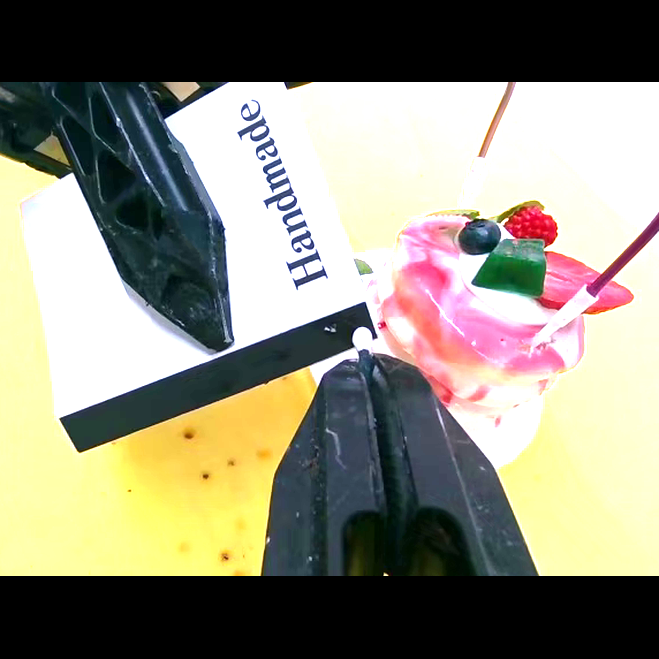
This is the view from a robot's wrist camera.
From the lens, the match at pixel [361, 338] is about 110mm away.
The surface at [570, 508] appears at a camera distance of 207mm.
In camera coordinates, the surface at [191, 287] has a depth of 107mm.
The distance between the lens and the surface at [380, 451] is 70mm.
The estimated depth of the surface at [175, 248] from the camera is 105mm.
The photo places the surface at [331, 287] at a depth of 109mm.
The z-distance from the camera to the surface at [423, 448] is 66mm.
